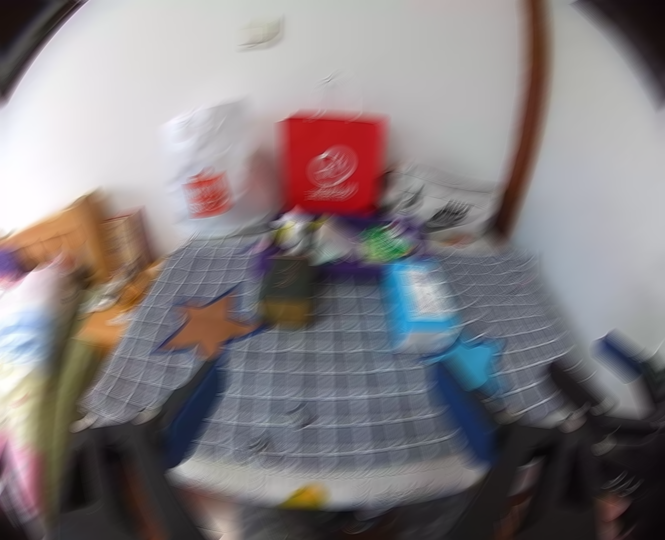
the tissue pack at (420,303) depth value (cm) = 38
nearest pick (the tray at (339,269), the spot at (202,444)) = spot at (202,444)
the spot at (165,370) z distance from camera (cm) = 32
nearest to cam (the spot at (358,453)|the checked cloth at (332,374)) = spot at (358,453)
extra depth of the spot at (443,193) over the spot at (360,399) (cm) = 26
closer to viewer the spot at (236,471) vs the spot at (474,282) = spot at (236,471)
